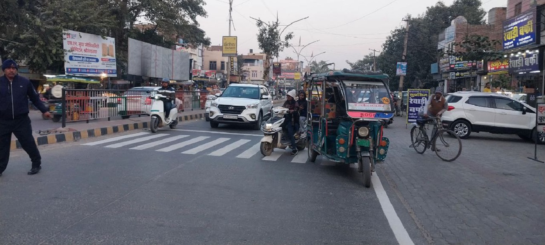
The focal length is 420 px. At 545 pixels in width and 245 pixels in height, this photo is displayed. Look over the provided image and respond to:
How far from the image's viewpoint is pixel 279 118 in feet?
33.3

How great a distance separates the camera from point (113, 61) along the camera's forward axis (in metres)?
29.0

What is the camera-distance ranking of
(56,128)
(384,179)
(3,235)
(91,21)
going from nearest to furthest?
1. (3,235)
2. (384,179)
3. (56,128)
4. (91,21)

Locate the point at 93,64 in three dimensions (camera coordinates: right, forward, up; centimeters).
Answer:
(-1165, 2734, 379)

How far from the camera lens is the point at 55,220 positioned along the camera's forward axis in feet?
15.0

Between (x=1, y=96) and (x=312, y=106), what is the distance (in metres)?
6.00

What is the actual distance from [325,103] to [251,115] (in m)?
7.32

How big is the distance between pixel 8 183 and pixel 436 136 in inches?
347

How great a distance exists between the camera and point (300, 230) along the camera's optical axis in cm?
463

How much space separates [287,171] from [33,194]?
169 inches

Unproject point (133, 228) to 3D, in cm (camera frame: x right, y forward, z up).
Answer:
(-147, 443, -112)

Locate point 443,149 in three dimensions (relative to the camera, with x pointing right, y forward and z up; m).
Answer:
(4.09, 10.06, -0.66)

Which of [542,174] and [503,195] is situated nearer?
[503,195]

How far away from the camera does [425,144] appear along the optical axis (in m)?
10.7

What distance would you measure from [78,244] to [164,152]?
586cm

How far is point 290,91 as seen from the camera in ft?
34.3

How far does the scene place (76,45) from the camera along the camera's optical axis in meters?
25.9

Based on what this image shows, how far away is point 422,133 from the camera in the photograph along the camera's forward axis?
1076 centimetres

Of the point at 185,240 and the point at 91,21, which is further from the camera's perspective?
the point at 91,21

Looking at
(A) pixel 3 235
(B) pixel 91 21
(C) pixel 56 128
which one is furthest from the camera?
(B) pixel 91 21

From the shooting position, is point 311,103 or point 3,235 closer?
point 3,235

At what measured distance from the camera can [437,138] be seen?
10.2 m

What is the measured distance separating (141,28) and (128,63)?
54.1 ft
